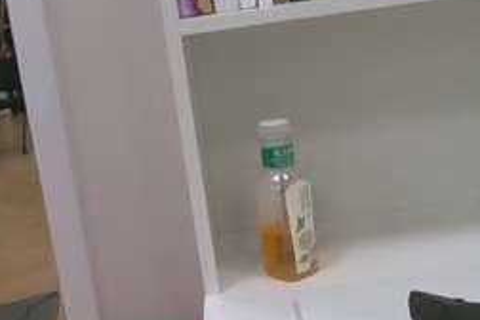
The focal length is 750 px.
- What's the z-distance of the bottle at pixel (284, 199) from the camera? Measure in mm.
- 929 millimetres.
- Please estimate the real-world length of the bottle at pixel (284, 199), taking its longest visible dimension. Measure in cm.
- 21 centimetres.
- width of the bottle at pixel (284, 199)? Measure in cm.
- 6 centimetres.
